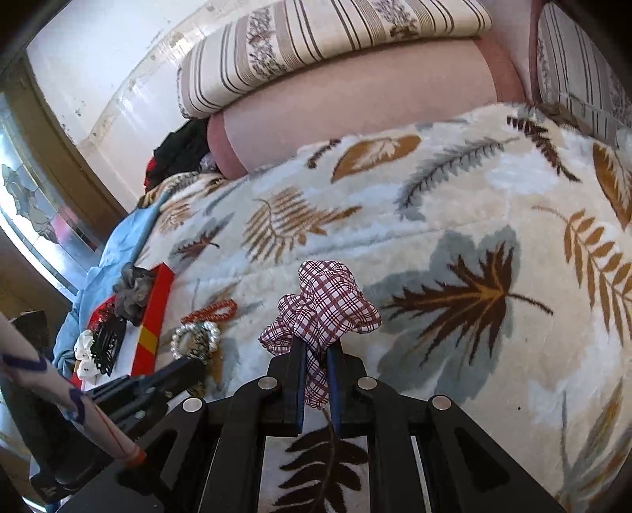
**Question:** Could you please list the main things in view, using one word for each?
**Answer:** Scrunchie, gripper, bedding, pillows, bracelets, box, wall, window

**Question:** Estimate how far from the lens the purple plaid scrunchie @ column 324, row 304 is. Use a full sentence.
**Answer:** In camera coordinates, the purple plaid scrunchie @ column 324, row 304 has a depth of 12.3 cm.

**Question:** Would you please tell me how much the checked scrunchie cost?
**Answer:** I'm sorry, but I can't tell its price from the photo.

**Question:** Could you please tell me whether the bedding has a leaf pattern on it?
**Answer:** Yes, it does.

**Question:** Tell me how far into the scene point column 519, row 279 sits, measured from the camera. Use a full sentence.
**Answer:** Measured from the camera, point column 519, row 279 is 13.5 cm away.

